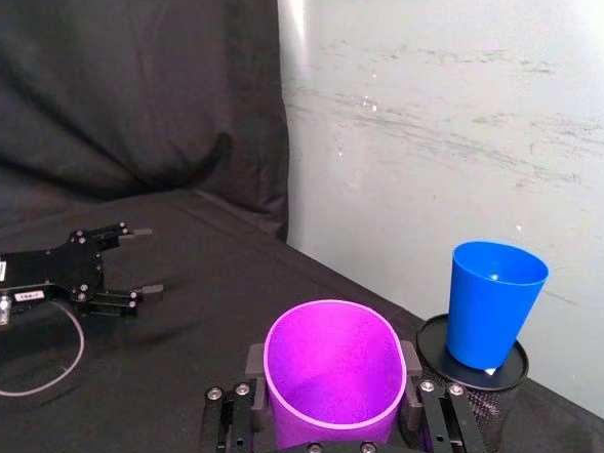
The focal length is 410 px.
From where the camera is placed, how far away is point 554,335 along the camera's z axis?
64.7cm

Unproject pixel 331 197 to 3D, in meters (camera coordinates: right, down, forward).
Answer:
(0.071, -0.069, 0.960)

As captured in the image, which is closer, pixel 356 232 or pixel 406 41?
pixel 406 41

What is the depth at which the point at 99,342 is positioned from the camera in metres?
0.45

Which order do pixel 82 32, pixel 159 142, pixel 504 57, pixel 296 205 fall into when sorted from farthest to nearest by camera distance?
pixel 296 205 → pixel 159 142 → pixel 82 32 → pixel 504 57

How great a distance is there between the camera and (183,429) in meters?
0.35

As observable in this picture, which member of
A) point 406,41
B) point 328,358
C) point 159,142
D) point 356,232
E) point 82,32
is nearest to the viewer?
point 328,358

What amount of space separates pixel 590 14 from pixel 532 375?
1.838ft

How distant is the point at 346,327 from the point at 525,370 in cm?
20.7

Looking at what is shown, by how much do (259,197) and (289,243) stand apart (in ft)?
0.96

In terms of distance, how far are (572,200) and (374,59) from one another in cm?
41.8

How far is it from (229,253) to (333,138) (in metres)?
0.41

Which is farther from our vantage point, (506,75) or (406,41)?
(406,41)

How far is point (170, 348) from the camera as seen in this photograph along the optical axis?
444 millimetres

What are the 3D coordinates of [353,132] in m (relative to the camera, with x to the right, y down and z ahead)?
(0.108, -0.198, 0.853)

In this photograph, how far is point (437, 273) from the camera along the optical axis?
0.79 m

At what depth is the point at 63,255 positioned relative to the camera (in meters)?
0.38

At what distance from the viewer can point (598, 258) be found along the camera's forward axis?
0.57 metres

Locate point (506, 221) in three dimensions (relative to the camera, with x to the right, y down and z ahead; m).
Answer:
(0.333, -0.008, 0.656)

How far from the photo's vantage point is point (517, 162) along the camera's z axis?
2.022ft

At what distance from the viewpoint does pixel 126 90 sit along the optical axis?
0.70m

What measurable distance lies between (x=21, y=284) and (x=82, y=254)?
2.18 inches

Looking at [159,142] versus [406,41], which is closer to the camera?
[406,41]
